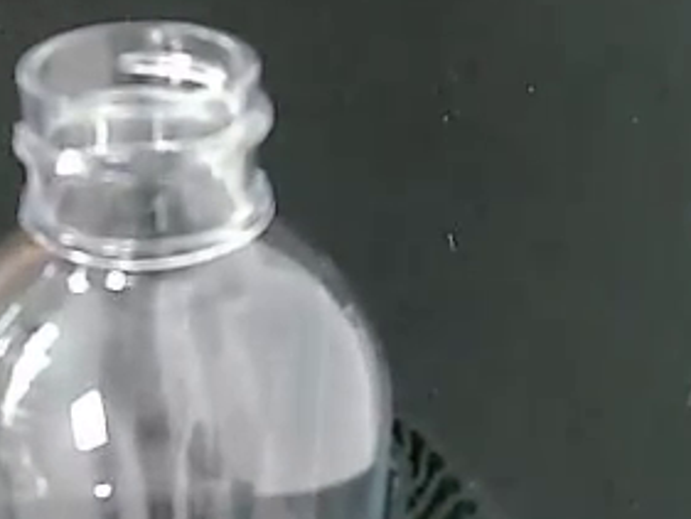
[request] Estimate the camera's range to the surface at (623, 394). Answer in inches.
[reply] ~10.4 in.
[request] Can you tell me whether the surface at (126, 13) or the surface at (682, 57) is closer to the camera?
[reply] The surface at (126, 13).
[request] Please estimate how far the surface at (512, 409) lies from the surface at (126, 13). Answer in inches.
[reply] ~4.8 in.
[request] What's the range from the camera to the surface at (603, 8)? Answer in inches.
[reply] ~10.1 in.
